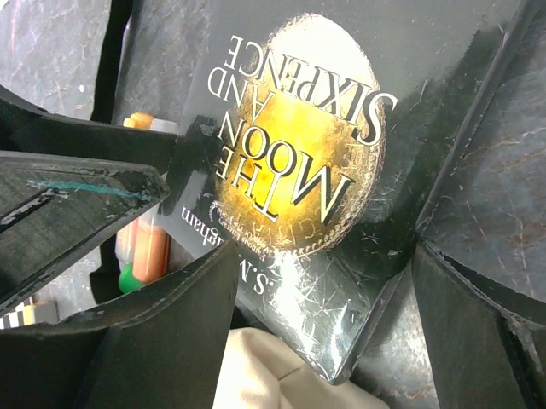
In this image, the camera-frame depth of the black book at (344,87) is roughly 5.8 in.
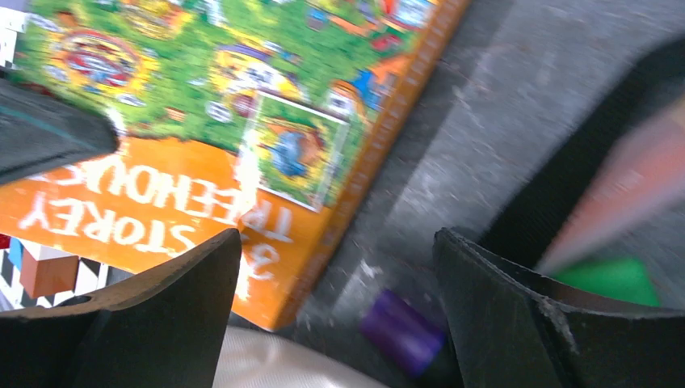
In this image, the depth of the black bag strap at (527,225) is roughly 5.4 in.
